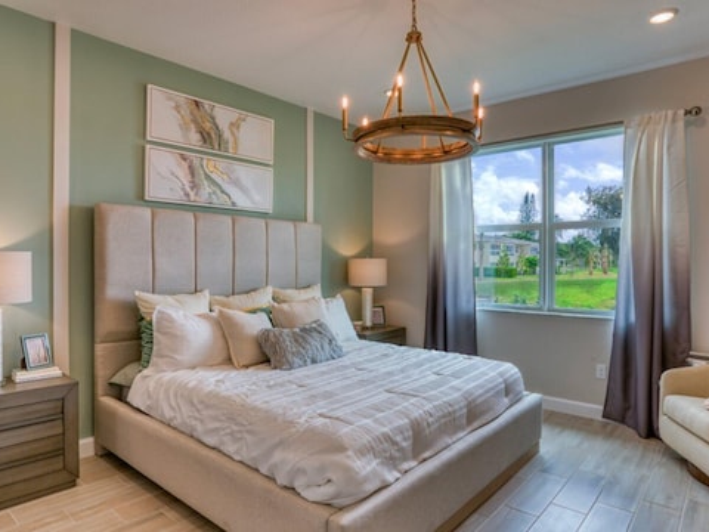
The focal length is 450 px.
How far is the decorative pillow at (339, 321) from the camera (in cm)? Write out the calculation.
Edges: (331, 297), (348, 342)
Physical span ~ 38.8 cm
Span in the image = sqrt((348 - 331)**2 + (342 - 297)**2) = 48 px
Depth = focal length * physical span / span in the image = 450 * 38.8 / 48 = 363.8 cm
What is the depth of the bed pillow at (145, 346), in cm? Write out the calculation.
Edges: (144, 318), (146, 367)
Physical span ~ 30.8 cm
Span in the image = sqrt((146 - 144)**2 + (367 - 318)**2) = 49 px
Depth = focal length * physical span / span in the image = 450 * 30.8 / 49 = 282.9 cm
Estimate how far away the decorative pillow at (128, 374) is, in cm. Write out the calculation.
Edges: (116, 385), (140, 362)
Physical span ~ 21.1 cm
Span in the image = sqrt((140 - 116)**2 + (385 - 362)**2) = 33 px
Depth = focal length * physical span / span in the image = 450 * 21.1 / 33 = 287.7 cm
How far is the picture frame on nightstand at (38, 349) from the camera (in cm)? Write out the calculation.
Edges: (36, 333), (36, 369)
Physical span ~ 20.7 cm
Span in the image = 369 - 333 = 36 px
Depth = focal length * physical span / span in the image = 450 * 20.7 / 36 = 258.8 cm
